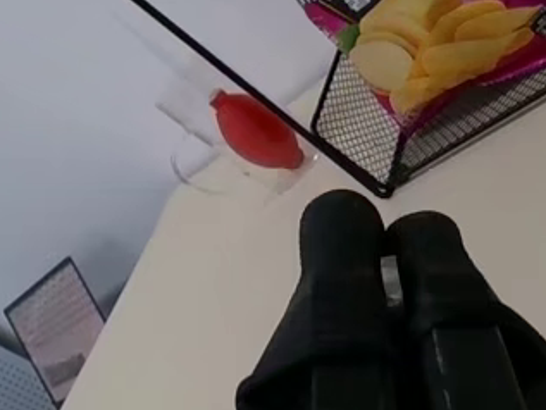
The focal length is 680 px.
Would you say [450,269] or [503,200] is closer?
[450,269]

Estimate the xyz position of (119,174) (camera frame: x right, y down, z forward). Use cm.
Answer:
(-20.7, -4.1, 93.7)

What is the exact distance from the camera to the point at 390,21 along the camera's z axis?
34.1cm

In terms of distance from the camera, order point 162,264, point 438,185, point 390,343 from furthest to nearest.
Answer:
point 162,264 > point 438,185 > point 390,343

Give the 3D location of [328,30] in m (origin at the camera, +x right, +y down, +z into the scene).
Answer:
(0.031, -0.095, 0.366)

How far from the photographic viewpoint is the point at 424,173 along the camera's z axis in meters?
0.40

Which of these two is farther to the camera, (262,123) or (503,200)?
(262,123)

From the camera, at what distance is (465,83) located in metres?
0.36

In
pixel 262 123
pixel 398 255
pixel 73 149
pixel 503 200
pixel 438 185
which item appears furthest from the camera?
pixel 73 149

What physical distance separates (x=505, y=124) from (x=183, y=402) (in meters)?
0.29

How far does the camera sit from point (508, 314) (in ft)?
0.24

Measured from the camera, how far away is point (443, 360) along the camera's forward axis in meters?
0.07

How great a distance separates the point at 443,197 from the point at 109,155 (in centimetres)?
63.3

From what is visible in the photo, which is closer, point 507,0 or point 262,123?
point 507,0

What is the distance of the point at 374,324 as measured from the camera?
71mm

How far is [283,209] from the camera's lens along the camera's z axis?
545 millimetres

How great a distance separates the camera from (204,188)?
0.79 m

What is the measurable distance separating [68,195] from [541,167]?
0.83 metres

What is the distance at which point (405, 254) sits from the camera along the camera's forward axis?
3.50 inches

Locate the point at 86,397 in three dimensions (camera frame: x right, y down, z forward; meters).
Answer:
(-0.181, 0.188, 0.675)

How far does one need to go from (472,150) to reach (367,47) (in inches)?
3.17

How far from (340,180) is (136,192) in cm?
52.6

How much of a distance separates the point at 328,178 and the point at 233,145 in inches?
3.61
